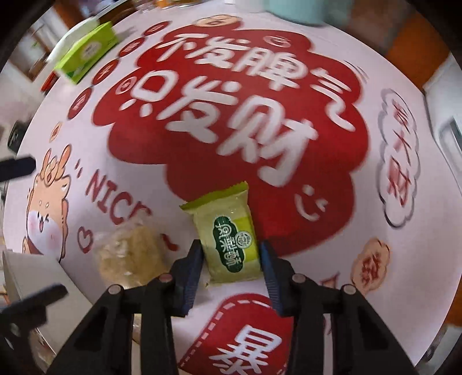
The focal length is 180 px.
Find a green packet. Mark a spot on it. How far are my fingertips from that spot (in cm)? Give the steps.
Where the fingertips would meet: at (233, 246), depth ≈ 12.9 cm
Green packet: at (222, 218), depth ≈ 10.2 cm
Forward = object depth - fingertip depth = 10.2 - 12.9 = -2.7 cm
Right of the fingertips ≈ -0.7 cm
Down from the fingertips ≈ -2.5 cm
Distance = √(forward² + right² + down²) = √((-2.7)² + (-0.7)² + (-2.5)²) = 3.7 cm
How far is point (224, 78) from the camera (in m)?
0.155
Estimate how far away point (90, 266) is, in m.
0.134
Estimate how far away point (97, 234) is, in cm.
13.8
